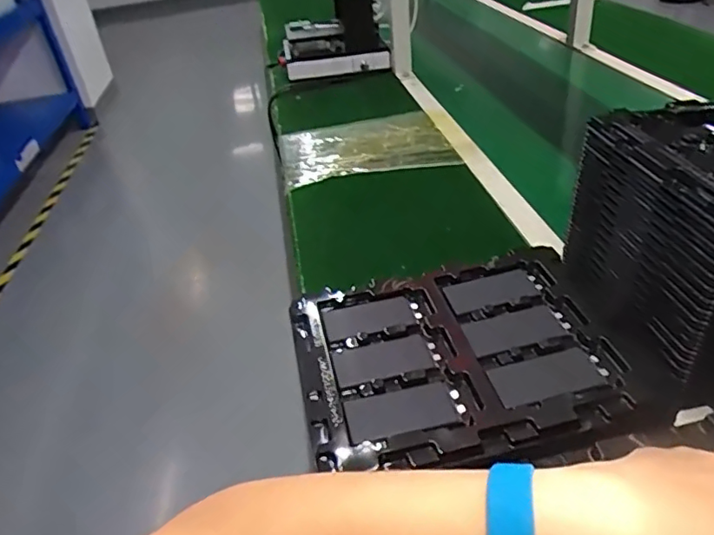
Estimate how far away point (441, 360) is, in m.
0.472
